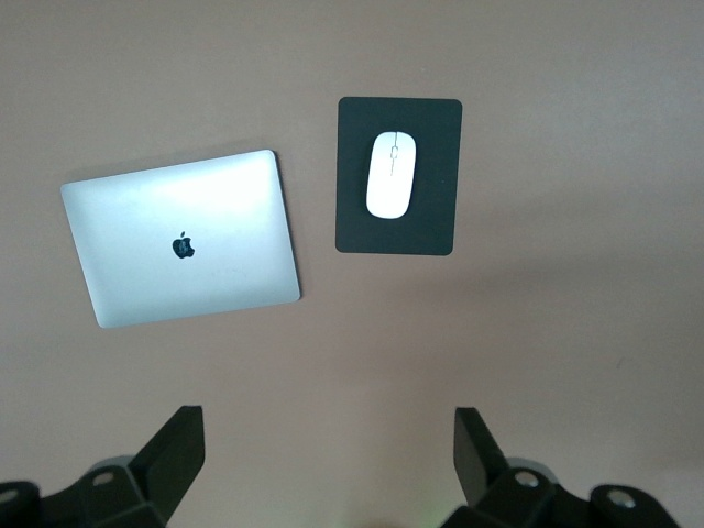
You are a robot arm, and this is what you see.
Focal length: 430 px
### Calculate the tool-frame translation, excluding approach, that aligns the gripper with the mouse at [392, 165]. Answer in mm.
Move 57 mm right and 162 mm up.

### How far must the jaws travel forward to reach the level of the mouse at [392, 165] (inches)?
16.0 in in the pointing direction.

